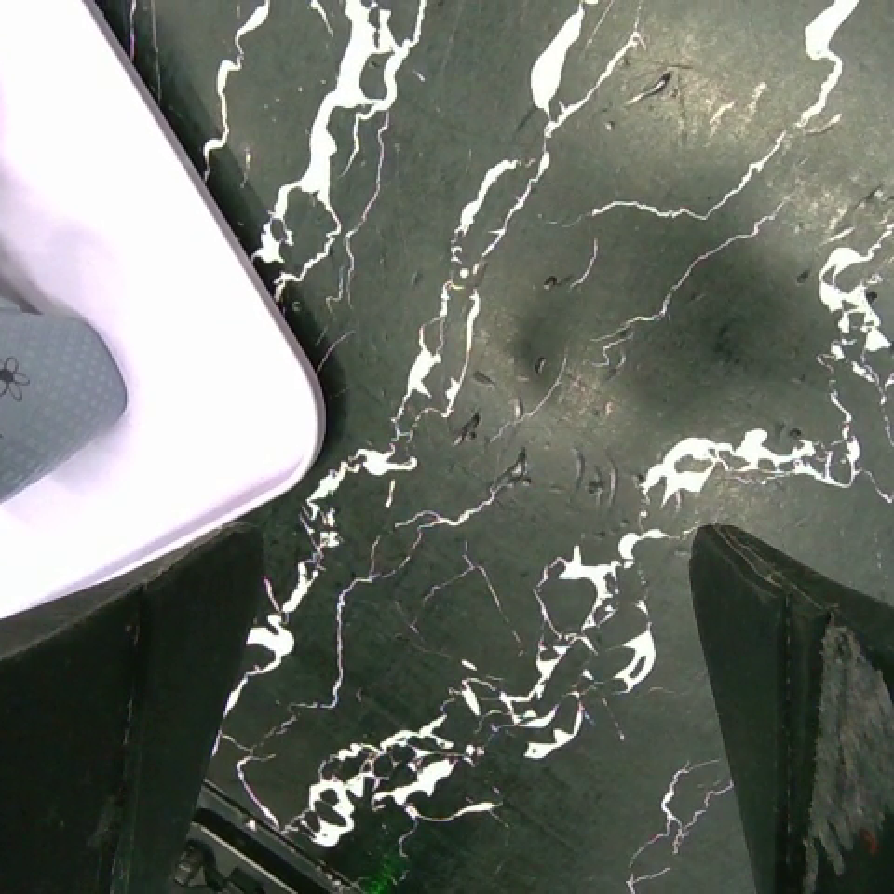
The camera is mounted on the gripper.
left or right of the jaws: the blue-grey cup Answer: That's left.
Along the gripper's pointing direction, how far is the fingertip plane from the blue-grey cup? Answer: Still 79 millimeters.
